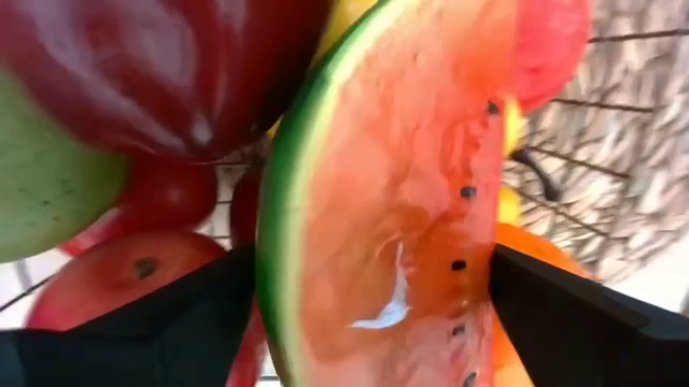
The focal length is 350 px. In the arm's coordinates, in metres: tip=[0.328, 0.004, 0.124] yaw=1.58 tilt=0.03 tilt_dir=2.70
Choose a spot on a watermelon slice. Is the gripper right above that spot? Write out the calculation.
Watermelon slice: pixel (389, 215)
Where the gripper would land: (377, 253)
Offset right in the image: about -0.001 m
Offset up in the image: about 0.025 m
Image right, in the arm's axes = (cos(yaw), sin(yaw)) = (cos(1.58), sin(1.58)) = (-0.009, 1.000)
Image up, in the arm's axes = (-sin(yaw), cos(yaw)) = (-1.000, -0.009)
Move = offset right * image right + offset up * image up = -0.001 * (-0.009, 1.000) + 0.025 * (-1.000, -0.009) = (-0.025, -0.001) m
Goal = tip + move = (0.328, 0.004) + (-0.025, -0.001) = (0.303, 0.003) m
Distance to move = sqrt((-0.025)^2 + (-0.001)^2) = 0.025 m
Lined up (within 0.02 m)? 0.025 >= 0.02, so no
